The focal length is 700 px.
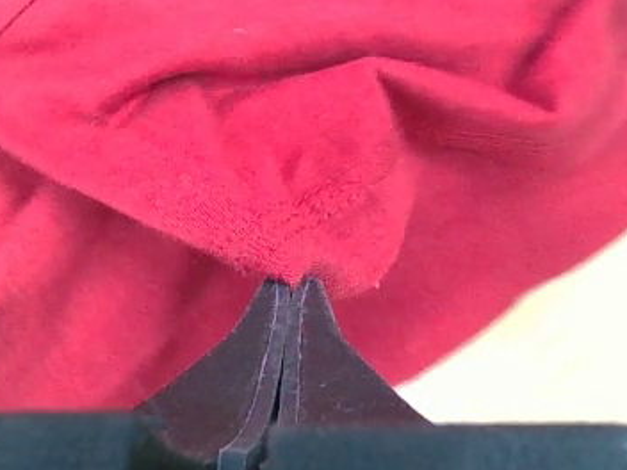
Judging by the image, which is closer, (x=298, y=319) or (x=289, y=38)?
(x=298, y=319)

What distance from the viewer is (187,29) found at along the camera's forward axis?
0.585 ft

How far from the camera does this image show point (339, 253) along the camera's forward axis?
16.1 cm

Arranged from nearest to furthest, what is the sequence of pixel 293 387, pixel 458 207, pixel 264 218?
1. pixel 293 387
2. pixel 264 218
3. pixel 458 207

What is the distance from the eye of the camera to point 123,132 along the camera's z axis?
17.4cm

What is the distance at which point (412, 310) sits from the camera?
0.207m

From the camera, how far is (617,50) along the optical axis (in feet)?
0.725

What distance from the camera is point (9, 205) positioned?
0.177m

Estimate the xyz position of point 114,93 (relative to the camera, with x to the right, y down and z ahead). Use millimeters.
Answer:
(-49, -35, 172)

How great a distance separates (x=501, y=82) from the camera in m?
0.214

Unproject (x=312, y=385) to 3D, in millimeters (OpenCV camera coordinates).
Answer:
(0, 19, 88)

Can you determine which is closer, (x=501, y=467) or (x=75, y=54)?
(x=501, y=467)

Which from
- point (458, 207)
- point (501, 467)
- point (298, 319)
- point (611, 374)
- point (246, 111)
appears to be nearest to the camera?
point (501, 467)

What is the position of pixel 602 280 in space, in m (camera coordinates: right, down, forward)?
(0.099, 0.015, 0.237)

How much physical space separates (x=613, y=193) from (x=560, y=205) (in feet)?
0.064

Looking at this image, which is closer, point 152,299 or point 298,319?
point 298,319

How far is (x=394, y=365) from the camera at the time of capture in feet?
0.672

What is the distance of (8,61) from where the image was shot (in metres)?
0.169

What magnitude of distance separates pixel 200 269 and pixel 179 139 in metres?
0.036

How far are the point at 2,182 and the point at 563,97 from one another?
16.0 centimetres

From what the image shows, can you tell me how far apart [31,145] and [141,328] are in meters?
0.055

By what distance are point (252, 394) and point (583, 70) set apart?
170mm

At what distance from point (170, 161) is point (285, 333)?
0.243 feet
